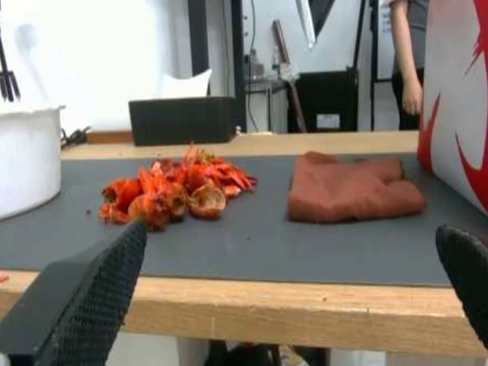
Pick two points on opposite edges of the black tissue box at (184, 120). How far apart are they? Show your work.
Real span: about 23.4 cm
Edge pixels: (131, 123), (231, 118)
Span in the image = sqrt((231 - 131)^2 + (123 - 118)^2) = 100 px
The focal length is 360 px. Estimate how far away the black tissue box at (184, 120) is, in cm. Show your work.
Distance = focal length * real span / span in the image = 360 * 23.4 / 100 = 84.2 cm
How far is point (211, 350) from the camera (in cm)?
134.2
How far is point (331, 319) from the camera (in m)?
0.22
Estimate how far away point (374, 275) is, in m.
0.25
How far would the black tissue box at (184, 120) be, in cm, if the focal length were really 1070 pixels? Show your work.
Distance = focal length * real span / span in the image = 1070 * 23.4 / 100 = 250.4 cm
